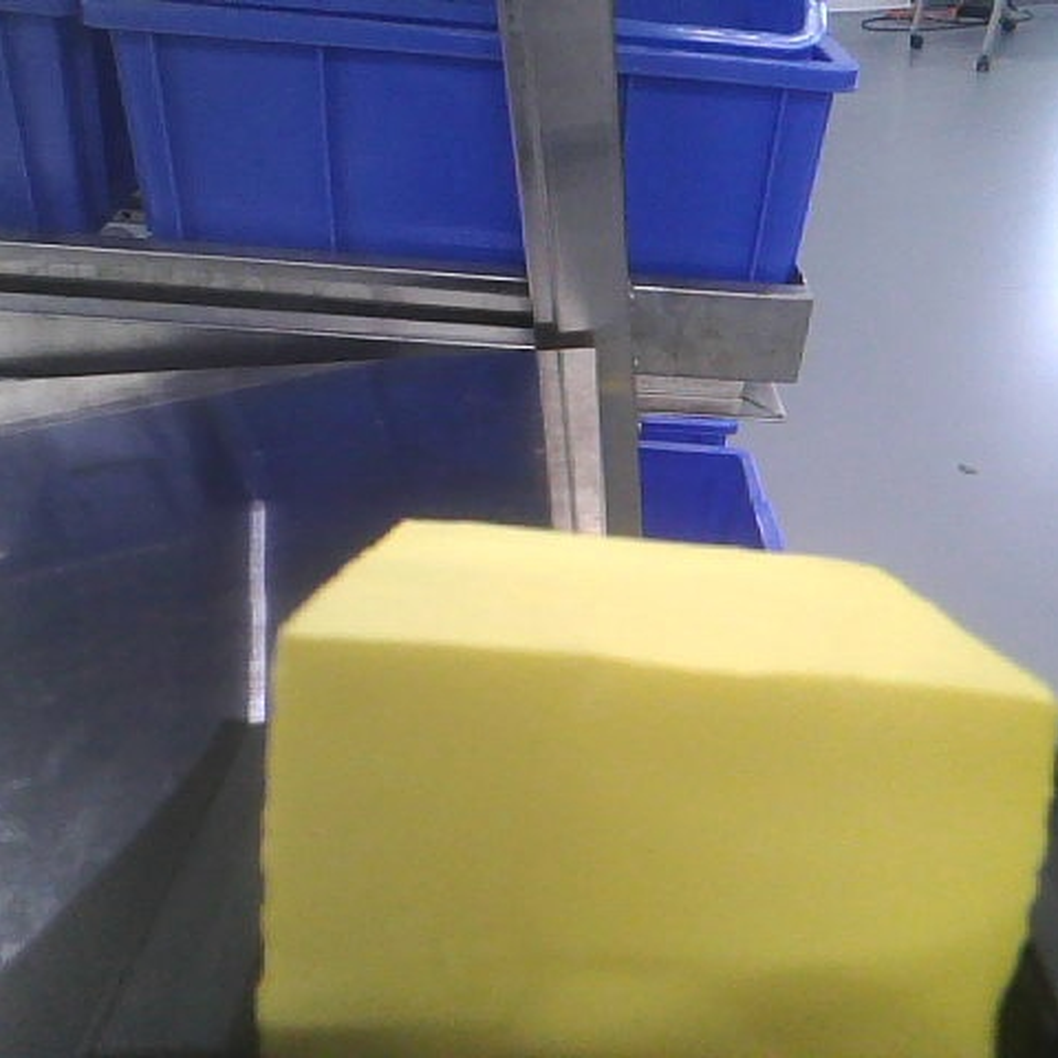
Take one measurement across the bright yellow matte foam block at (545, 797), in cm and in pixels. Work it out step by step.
True size ≈ 5.4 cm
Edges: (269, 786), (1042, 818)
Size in pixels = √((1042 - 269)² + (818 - 786)²) = 774 px
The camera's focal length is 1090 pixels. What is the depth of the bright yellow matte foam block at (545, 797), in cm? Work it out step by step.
Distance from the camera = focal length · true size / size in pixels = 1090 · 5.4 / 774 = 7.6 cm
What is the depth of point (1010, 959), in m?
0.08
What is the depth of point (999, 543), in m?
1.66
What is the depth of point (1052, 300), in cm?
231.5
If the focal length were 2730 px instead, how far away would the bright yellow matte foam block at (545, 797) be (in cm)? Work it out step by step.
Distance from the camera = focal length · true size / size in pixels = 2730 · 5.4 / 774 = 19.0 cm
